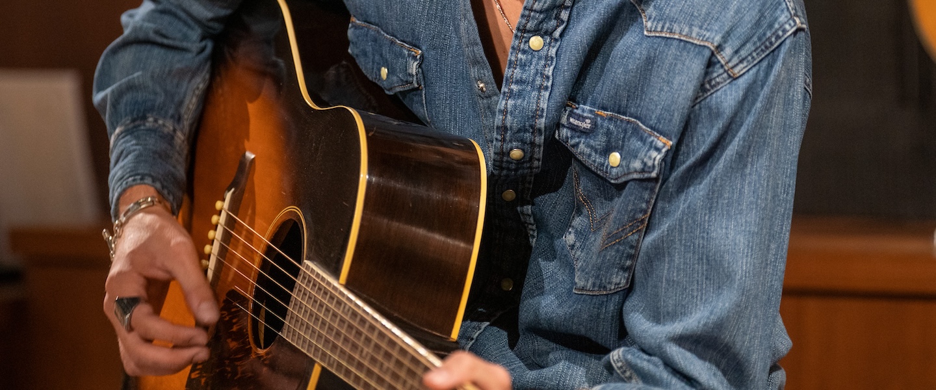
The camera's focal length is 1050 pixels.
What's the distance to point (791, 120) from the camera position? Give it in mm. Number only.
Answer:
722
The sound hole closer than the silver bracelet located at (127, 217)? Write 1 for yes and 0 for no.
Answer:
1
Has point (545, 238) got more than 600 mm of space between it and the camera? Write 1 for yes and 0 for no.
Answer:
1
distance from camera to the shirt chest pocket located at (608, 195)? Give it in mm. Number only.
Answer:
780
1000 mm — is point (750, 293) closer than that to the camera? Write 1 for yes and 0 for no.
Answer:
1
